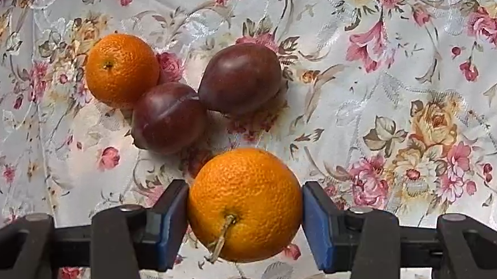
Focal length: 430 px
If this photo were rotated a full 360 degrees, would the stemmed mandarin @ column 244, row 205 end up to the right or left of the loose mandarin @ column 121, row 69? right
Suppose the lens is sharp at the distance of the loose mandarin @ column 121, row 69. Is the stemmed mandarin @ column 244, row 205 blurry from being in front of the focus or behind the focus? in front of the focus
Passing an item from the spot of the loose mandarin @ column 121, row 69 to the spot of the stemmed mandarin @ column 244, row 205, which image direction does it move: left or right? right
